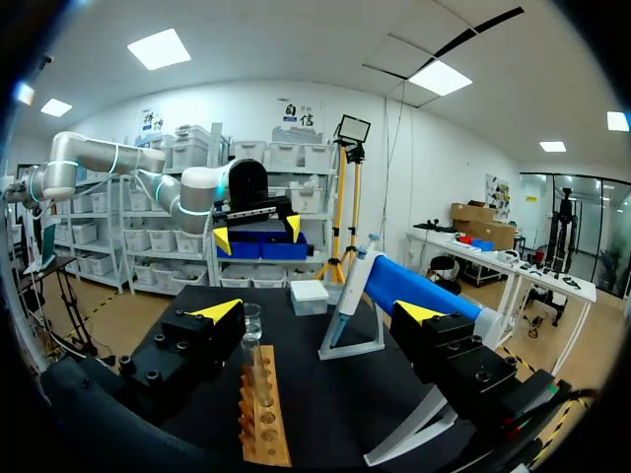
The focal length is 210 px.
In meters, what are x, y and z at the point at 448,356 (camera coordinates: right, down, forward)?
(0.044, 0.044, 0.052)

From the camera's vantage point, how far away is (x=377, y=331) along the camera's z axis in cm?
43.7

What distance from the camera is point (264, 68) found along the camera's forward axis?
1813mm

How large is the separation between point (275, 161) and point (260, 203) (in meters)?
1.609

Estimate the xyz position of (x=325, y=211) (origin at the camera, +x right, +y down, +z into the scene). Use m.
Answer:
(0.066, -0.215, 2.350)

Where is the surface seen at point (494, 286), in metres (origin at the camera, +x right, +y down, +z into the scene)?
(2.722, 0.874, 2.306)

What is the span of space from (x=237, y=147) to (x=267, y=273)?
128.3 cm

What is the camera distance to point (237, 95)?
2030 millimetres

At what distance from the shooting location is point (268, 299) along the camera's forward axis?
0.693 m

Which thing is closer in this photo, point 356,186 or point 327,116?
point 356,186

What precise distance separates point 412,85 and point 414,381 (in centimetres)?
286.3

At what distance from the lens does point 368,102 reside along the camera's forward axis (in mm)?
2381

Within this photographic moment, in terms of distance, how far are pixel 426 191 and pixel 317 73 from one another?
2212 millimetres

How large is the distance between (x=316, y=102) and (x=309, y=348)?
8.540ft

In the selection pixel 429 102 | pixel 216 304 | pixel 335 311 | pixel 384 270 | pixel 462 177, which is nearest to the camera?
pixel 384 270

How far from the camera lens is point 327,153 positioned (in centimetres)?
183.9

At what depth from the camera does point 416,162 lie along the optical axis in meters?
2.664

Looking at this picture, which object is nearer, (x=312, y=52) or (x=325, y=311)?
(x=325, y=311)

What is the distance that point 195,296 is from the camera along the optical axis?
0.637 metres

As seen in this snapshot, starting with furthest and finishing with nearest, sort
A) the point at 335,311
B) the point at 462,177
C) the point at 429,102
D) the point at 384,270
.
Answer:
the point at 462,177, the point at 429,102, the point at 335,311, the point at 384,270

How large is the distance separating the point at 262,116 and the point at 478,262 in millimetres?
2726

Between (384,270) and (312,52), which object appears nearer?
(384,270)

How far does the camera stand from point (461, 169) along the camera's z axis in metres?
2.885
